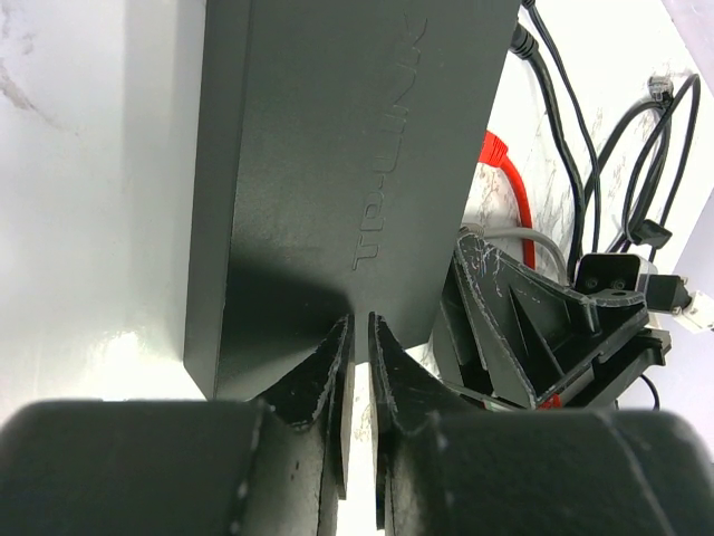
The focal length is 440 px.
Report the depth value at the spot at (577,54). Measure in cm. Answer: That's 23.4 centimetres.
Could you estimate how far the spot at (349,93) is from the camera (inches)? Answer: Roughly 4.6 inches from the viewpoint.
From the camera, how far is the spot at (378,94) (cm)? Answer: 12.4 centimetres from the camera.
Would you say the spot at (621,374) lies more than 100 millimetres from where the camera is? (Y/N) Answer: Y
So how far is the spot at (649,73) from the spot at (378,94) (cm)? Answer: Somewhere around 28.6 centimetres.
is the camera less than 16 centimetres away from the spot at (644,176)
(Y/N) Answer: N
